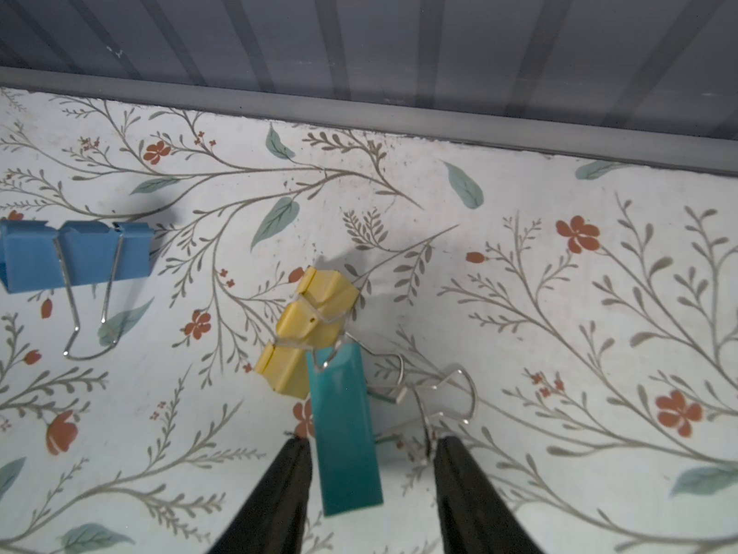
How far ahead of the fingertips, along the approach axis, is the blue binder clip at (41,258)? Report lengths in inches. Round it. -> 2 in
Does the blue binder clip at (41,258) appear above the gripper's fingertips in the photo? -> yes
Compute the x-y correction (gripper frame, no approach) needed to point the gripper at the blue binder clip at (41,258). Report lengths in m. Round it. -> left 0.13 m, up 0.04 m
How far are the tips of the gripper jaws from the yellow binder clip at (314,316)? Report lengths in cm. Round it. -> 5 cm
